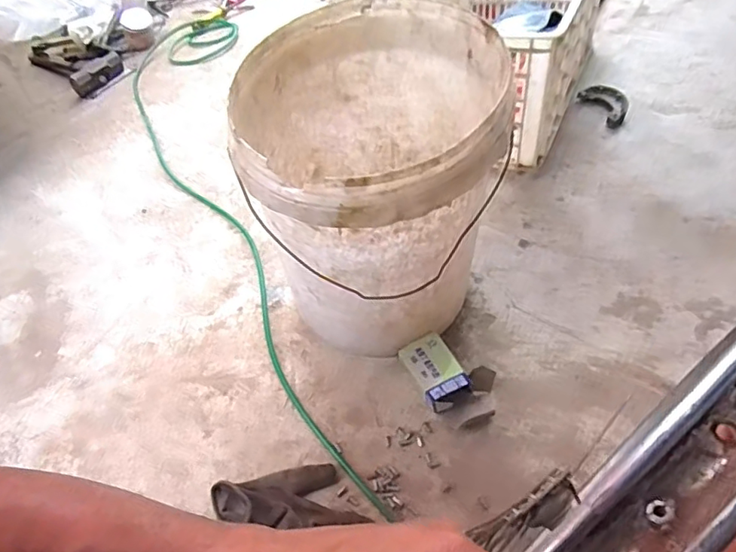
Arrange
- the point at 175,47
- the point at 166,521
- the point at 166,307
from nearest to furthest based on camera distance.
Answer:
the point at 166,521
the point at 166,307
the point at 175,47

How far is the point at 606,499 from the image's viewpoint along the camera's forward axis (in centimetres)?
20.3

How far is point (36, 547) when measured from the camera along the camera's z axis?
24.3cm

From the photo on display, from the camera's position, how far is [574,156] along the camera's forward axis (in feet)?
3.355

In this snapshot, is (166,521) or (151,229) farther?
(151,229)

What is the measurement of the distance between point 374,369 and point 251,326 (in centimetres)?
20.8

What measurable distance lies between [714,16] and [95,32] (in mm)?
1452

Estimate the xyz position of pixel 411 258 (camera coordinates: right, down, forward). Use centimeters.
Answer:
(4.5, -1.6, 62.6)

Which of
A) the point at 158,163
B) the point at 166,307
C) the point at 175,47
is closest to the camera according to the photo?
the point at 166,307

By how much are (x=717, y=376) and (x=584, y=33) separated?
101.9cm

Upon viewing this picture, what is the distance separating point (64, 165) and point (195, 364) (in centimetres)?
68.3

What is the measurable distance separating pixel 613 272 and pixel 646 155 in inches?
10.15

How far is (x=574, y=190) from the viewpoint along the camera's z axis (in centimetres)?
97.6

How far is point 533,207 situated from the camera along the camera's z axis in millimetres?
960

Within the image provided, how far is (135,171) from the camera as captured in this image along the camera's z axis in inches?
44.92

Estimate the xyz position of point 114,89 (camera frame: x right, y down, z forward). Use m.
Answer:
(-0.658, -0.476, 1.421)

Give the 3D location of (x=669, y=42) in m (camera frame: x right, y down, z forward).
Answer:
(0.565, -0.437, 1.193)

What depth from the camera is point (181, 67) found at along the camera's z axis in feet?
4.784

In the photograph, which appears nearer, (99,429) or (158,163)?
(99,429)

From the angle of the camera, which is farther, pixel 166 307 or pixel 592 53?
pixel 592 53

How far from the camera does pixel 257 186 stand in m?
0.577

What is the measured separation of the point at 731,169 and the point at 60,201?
1.207 m

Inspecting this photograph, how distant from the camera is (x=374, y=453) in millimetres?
712
